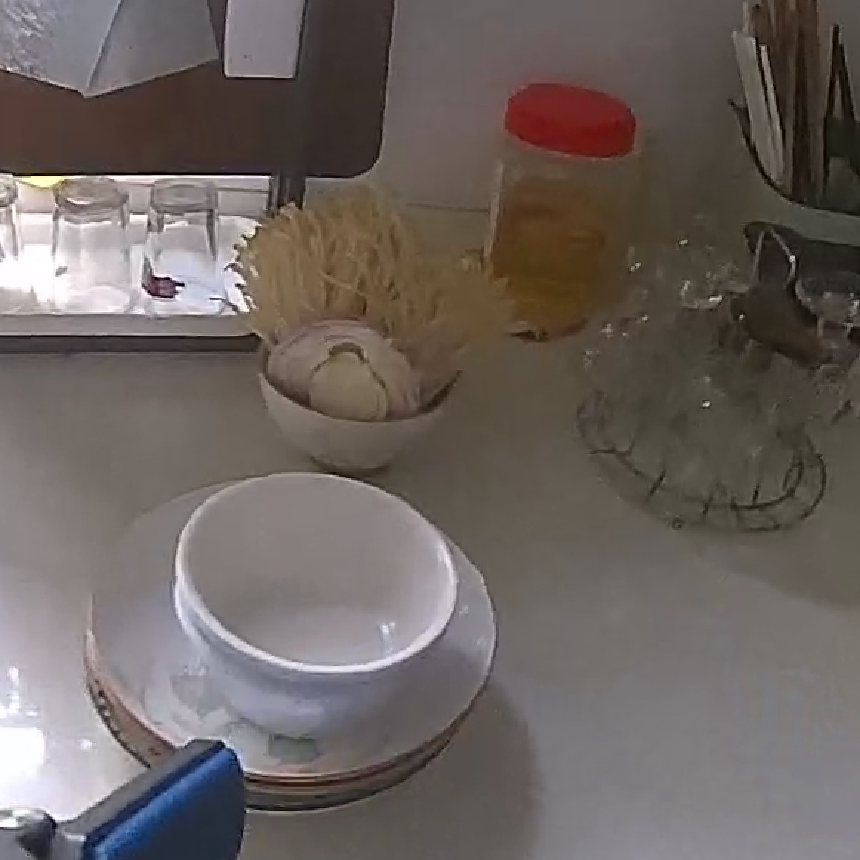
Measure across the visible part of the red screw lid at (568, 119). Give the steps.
True size ≈ 8.9 cm
Edges: (505, 110), (635, 130)
Size in the image = √((635 - 505)² + (130 - 110)²) = 132 px
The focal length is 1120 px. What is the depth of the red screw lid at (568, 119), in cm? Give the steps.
Depth = focal length · true size / size in the image = 1120 · 8.9 / 132 = 75.5 cm
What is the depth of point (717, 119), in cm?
80.4
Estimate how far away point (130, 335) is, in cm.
66.6
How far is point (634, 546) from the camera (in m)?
0.644
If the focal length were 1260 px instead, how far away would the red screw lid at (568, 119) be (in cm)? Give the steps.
Depth = focal length · true size / size in the image = 1260 · 8.9 / 132 = 85.0 cm
